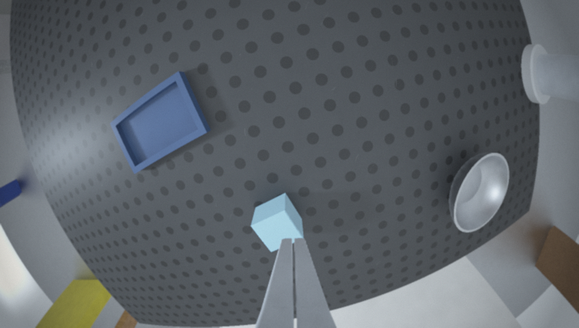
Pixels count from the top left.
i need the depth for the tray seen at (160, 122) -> roughly 19.3 centimeters
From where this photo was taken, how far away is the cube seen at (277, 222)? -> roughly 19.0 centimeters
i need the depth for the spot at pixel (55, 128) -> roughly 19.1 centimeters
